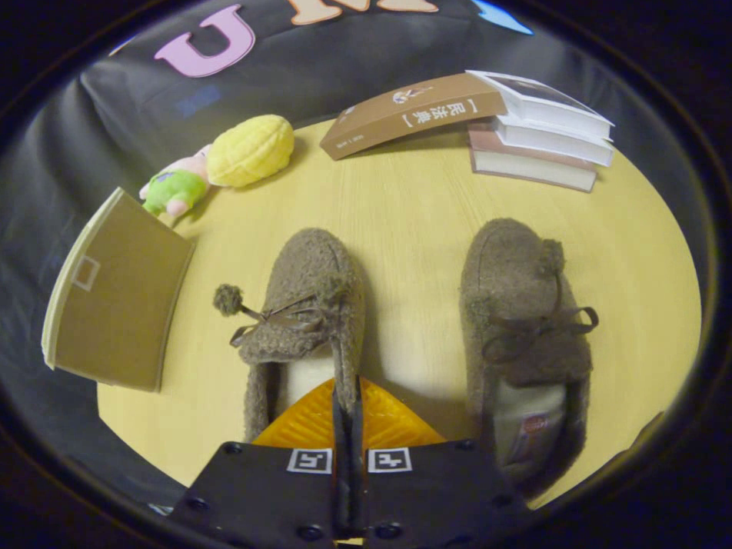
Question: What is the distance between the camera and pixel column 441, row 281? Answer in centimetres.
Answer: Close to 22.2 centimetres.

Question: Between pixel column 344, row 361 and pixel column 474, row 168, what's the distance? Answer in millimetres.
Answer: 286 millimetres

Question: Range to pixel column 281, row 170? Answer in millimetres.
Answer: 378 millimetres or so.

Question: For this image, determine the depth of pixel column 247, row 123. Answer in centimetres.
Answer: Approximately 32.4 centimetres.

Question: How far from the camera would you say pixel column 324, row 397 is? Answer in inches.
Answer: About 4.6 inches from the camera.

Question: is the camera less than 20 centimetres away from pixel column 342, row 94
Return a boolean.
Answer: False

